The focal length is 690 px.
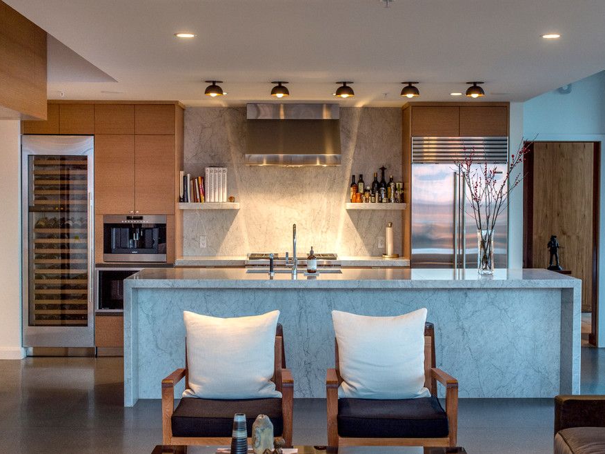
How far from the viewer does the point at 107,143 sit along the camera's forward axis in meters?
7.04

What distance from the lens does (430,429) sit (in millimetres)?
3389

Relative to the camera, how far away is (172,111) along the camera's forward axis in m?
7.10

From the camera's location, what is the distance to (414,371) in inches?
145

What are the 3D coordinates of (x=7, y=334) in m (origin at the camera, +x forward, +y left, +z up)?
(6.95, 2.99, -1.09)

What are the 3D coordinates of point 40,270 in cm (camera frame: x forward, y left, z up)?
(700, 268, -45)

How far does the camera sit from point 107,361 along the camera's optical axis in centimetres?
683

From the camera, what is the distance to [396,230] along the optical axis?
7.68 meters

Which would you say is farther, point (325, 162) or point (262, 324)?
point (325, 162)

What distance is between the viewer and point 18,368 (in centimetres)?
650

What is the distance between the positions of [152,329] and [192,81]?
2147 mm

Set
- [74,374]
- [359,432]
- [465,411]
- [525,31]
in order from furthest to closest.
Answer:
[74,374], [465,411], [525,31], [359,432]

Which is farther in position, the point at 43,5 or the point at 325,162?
the point at 325,162

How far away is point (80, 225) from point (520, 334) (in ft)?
14.5

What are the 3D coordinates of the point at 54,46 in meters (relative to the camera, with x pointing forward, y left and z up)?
(5.84, 2.11, 1.54)

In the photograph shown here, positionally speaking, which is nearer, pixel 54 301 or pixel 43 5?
pixel 43 5

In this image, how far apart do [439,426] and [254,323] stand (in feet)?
3.66

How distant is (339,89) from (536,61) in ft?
5.10

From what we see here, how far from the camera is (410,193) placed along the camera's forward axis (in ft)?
23.4

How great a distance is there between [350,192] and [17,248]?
3561 millimetres

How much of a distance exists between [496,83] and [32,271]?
16.0 feet

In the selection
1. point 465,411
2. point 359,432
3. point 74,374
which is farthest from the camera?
point 74,374

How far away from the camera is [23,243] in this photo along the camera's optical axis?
6949 millimetres
